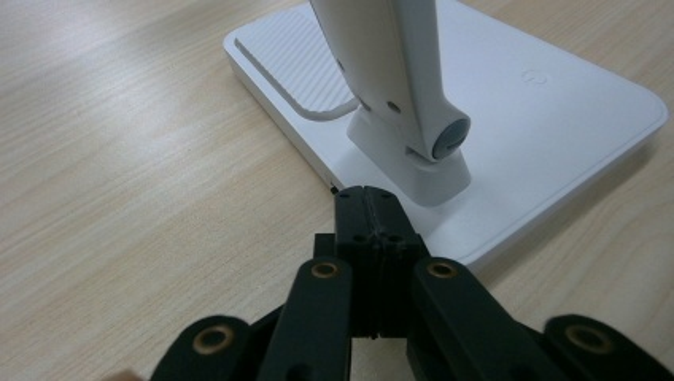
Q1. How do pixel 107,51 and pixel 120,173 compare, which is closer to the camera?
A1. Pixel 120,173.

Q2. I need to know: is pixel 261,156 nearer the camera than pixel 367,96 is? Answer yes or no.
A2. No.

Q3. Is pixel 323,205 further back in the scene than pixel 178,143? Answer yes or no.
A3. No.

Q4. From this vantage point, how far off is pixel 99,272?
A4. 0.129m.

